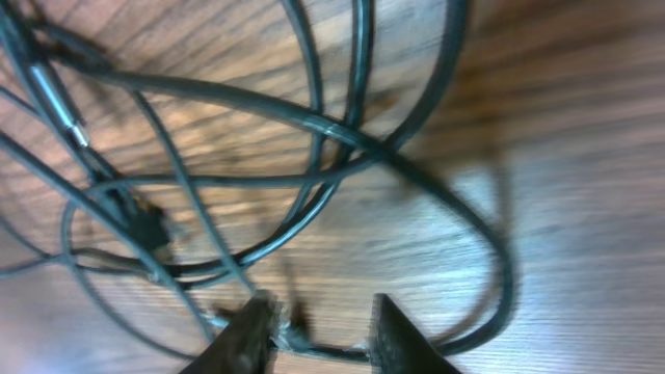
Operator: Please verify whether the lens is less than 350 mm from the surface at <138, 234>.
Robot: yes
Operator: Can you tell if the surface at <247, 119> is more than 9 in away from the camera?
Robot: no
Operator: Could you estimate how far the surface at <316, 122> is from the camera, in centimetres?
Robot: roughly 10.1 cm
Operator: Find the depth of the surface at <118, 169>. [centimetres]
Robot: roughly 14.9 cm
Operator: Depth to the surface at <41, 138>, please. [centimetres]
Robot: roughly 15.6 cm
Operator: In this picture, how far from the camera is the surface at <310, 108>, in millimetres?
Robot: roughly 102 mm
